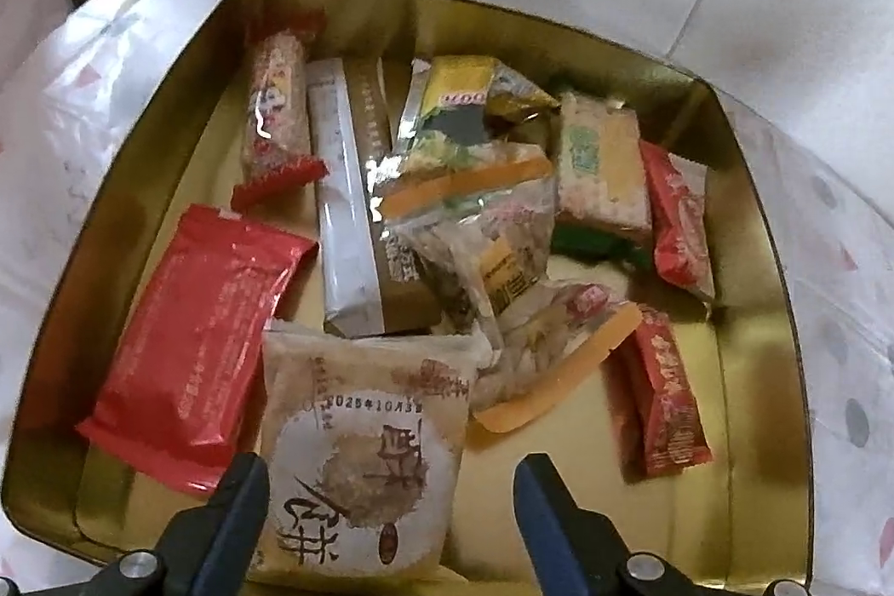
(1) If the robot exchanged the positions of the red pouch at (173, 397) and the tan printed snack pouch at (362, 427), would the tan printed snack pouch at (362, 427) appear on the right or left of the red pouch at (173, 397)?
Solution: left
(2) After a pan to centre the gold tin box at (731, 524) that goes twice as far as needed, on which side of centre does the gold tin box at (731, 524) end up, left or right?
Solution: left
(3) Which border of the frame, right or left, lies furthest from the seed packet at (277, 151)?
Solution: right
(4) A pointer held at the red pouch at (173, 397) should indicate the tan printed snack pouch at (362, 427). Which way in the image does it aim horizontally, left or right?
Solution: right
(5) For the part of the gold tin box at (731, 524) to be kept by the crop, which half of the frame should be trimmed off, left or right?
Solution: left
